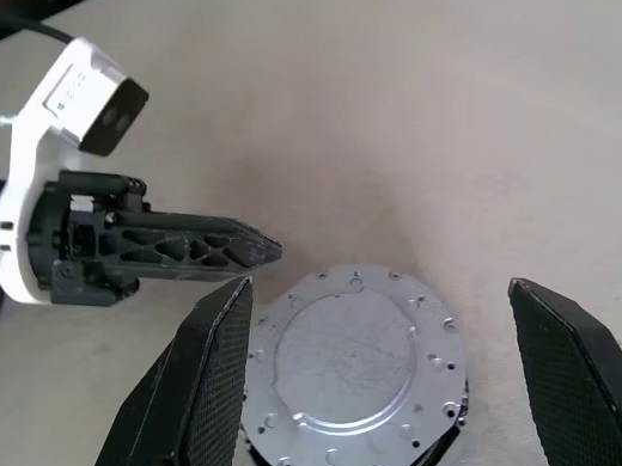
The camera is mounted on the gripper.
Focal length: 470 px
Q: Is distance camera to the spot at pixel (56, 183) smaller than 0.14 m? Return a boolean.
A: false
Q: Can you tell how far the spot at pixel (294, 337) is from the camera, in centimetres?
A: 18.2 cm
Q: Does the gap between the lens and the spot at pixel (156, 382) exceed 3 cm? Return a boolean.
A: true
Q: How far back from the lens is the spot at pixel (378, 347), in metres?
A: 0.174 m
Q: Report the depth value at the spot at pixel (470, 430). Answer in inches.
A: 7.4 in
